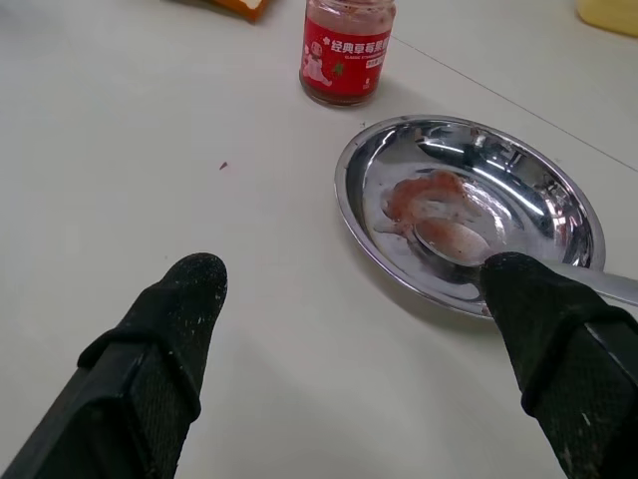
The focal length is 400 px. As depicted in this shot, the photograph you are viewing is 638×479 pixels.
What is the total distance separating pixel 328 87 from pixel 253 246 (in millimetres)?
135

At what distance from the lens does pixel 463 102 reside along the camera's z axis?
305 millimetres

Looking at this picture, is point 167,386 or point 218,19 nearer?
point 167,386

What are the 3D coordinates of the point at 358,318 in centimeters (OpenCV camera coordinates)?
(2.0, 3.6, 18.0)

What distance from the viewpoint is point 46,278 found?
0.567 ft

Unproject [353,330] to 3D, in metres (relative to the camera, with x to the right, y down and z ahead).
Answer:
(0.017, 0.040, 0.176)

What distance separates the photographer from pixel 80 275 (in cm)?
17.6

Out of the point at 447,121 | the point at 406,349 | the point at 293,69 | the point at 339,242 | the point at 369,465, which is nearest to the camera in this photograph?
the point at 369,465

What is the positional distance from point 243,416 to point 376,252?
0.087 meters

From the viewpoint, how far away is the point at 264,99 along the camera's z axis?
274mm

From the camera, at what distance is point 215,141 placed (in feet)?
0.790

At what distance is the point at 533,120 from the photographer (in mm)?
303

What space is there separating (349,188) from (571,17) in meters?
0.425

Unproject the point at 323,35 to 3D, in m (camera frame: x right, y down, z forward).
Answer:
(0.005, -0.127, 0.242)

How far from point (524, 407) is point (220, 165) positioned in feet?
0.637

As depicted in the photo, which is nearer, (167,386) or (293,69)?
(167,386)

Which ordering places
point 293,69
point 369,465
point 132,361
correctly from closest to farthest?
1. point 132,361
2. point 369,465
3. point 293,69

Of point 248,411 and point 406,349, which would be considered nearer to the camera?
point 248,411

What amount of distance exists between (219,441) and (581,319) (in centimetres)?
11.4

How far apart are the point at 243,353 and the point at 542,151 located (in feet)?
0.824

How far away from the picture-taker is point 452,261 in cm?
20.1

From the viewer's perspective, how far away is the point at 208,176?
0.223 m

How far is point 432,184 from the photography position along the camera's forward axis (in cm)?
24.1
